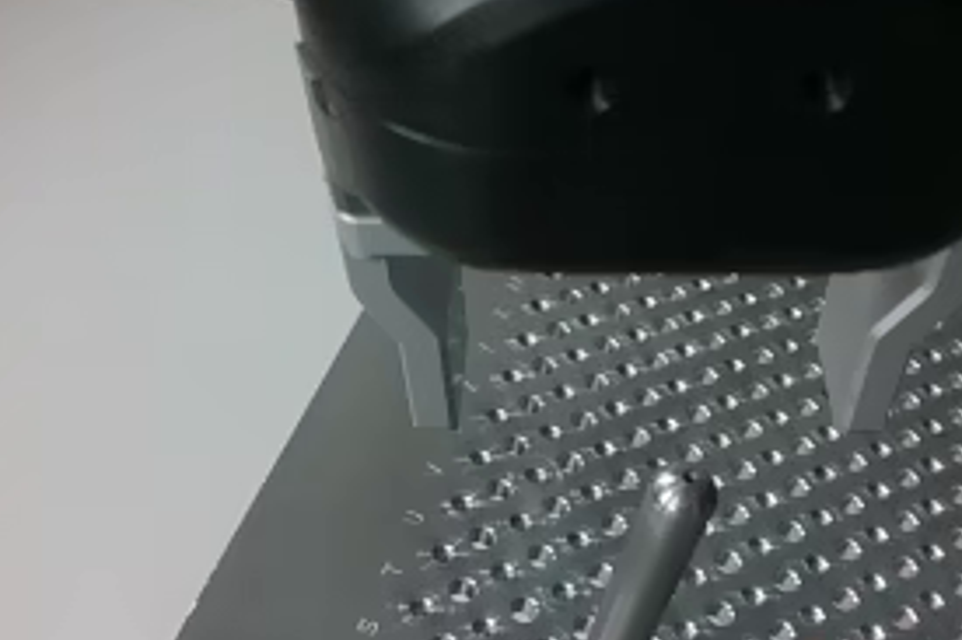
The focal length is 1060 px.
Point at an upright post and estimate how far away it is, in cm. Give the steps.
Position in the image: (652, 540)
Endpoints: (606, 594), (660, 619)
Apparent span = √((660 - 606)² + (619 - 594)²) = 60 px
Actual span ≈ 1.1 cm
Distance from the camera = focal length × actual span / apparent span = 1060 × 1.1 / 60 = 19.4 cm
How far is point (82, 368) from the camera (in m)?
0.382
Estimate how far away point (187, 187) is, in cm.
45.6
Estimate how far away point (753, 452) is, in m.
0.388
